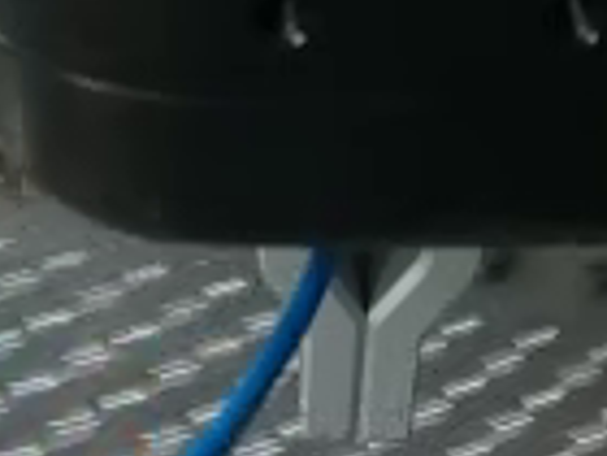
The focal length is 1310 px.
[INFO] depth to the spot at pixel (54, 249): 31.7 cm
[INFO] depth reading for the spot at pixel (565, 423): 31.1 cm
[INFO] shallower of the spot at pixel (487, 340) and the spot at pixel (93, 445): the spot at pixel (93, 445)
